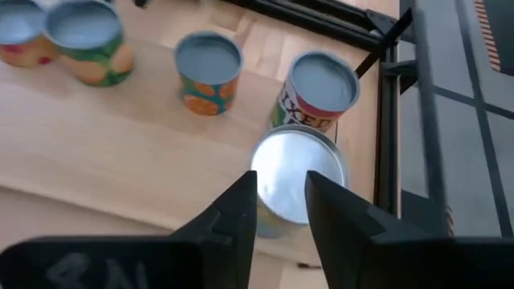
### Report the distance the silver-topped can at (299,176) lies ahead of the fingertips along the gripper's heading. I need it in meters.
0.052 meters

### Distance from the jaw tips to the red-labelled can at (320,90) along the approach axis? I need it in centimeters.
13.2 centimeters

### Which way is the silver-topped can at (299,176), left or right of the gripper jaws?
right

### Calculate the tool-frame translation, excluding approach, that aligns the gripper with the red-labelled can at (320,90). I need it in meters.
0.043 meters to the right, 0.020 meters up

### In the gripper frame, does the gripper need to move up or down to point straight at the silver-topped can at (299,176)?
down

